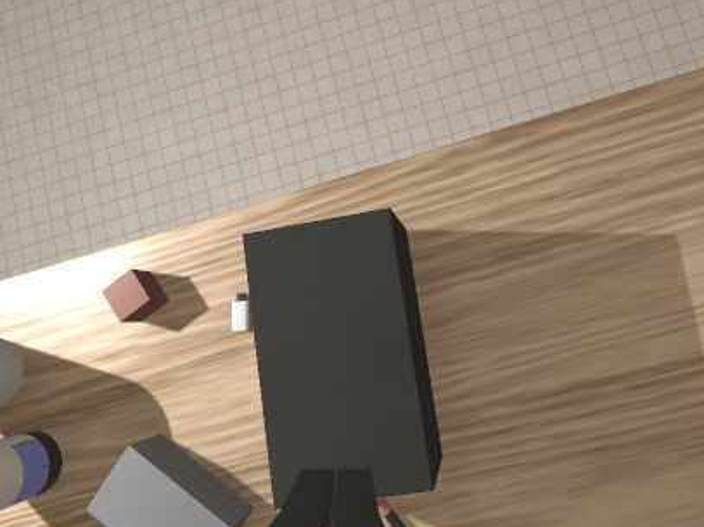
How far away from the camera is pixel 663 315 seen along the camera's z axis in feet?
1.375

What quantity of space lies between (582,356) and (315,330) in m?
0.202

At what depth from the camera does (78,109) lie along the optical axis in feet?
5.100

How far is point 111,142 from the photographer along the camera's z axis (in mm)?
1525

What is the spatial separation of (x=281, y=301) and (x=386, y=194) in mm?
140

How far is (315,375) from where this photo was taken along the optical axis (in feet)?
1.224

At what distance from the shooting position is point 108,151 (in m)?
1.525

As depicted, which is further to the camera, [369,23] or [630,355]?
[369,23]

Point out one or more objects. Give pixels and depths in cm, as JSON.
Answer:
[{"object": "block", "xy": [168, 508], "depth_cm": 43.5}, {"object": "box", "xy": [343, 353], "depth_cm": 37.1}, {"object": "cube", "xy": [135, 296], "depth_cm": 47.4}, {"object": "plug", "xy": [239, 313], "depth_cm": 48.1}]

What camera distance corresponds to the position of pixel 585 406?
1.393 ft

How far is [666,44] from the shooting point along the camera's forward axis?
4.142 ft

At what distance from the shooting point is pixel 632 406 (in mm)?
418

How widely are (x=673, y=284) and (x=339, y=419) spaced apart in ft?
0.860

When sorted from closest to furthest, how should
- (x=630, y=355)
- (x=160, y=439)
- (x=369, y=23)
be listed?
(x=630, y=355), (x=160, y=439), (x=369, y=23)

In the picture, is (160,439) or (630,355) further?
(160,439)

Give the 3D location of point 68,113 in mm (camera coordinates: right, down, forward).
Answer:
(-734, -391, 1560)

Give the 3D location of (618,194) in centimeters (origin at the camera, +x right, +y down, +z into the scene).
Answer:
(20.2, -5.2, 43.3)

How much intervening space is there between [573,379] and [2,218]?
157.0 centimetres
